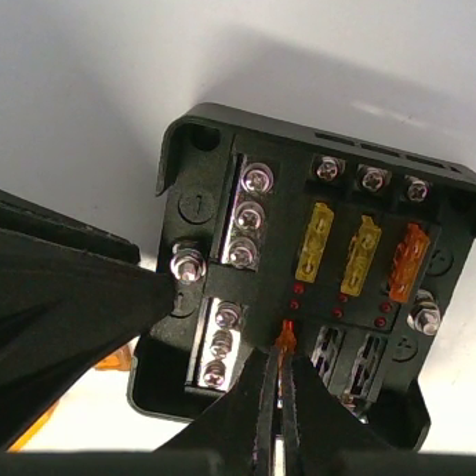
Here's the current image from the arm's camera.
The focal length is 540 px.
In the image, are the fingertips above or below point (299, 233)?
below
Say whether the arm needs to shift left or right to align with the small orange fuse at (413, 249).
right
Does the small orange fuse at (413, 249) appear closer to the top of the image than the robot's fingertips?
yes
